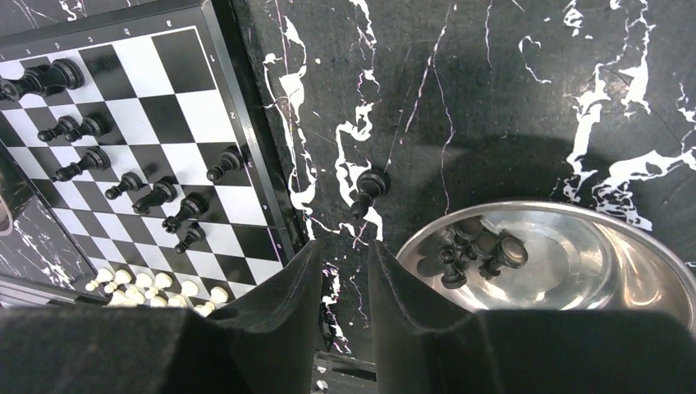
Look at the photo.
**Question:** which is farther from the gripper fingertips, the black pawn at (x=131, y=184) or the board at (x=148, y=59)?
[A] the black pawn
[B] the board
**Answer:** A

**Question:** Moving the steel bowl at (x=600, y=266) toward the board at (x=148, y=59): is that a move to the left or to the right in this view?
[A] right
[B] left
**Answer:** B

